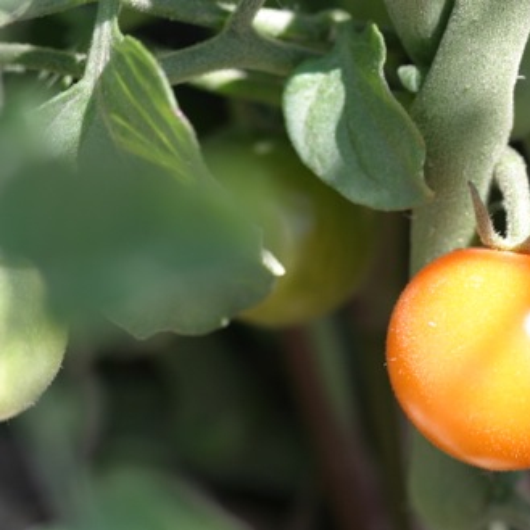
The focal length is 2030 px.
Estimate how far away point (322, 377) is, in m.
0.345
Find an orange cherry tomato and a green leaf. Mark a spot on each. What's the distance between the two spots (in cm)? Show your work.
Orange cherry tomato: pixel (506, 356), depth ≈ 21.8 cm
Green leaf: pixel (356, 124), depth ≈ 22.3 cm
Gap across the image ≈ 3.0 cm
Depth gap = 22.3 - 21.8 = 0.5 cm
Total distance = √(gap across the image² + depth gap²) = √(3.0² + 0.5²) = 3.0 cm
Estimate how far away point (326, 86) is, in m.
0.224
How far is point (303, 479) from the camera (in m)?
0.383
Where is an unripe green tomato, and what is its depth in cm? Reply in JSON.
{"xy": [297, 229], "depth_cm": 28.2}
